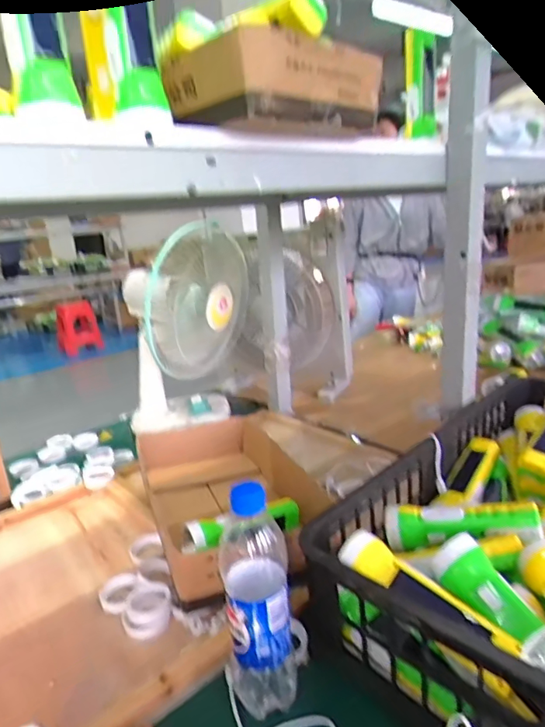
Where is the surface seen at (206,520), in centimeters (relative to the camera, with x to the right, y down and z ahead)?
(-8.6, 20.3, 63.8)

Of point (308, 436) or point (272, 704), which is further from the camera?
point (308, 436)

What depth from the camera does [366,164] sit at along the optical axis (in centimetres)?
58.9

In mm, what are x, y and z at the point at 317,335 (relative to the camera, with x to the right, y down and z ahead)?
(119, -74, 1289)

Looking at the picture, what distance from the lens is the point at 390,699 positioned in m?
0.471

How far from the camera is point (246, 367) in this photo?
4.712ft

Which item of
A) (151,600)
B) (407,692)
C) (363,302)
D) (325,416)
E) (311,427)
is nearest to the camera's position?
(407,692)

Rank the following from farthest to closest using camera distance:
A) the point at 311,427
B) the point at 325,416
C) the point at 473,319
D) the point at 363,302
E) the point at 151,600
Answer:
the point at 363,302
the point at 325,416
the point at 311,427
the point at 473,319
the point at 151,600

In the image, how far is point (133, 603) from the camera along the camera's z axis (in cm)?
59.4

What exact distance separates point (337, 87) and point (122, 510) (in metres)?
0.702

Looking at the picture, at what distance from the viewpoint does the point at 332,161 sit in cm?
56.7

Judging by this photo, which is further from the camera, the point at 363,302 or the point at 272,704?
the point at 363,302

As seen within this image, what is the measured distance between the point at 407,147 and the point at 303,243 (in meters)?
0.441

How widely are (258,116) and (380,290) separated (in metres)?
2.213

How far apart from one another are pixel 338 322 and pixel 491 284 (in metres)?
0.814

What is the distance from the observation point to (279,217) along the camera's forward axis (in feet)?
3.501

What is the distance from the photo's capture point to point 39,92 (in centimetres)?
39.2

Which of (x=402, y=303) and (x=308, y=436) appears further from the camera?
(x=402, y=303)

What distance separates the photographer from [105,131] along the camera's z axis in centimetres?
42.2

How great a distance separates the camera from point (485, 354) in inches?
59.23

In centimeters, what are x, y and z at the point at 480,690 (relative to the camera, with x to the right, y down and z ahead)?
(16.8, 26.4, 39.7)

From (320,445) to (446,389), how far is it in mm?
332

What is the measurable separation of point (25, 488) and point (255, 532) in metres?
0.644
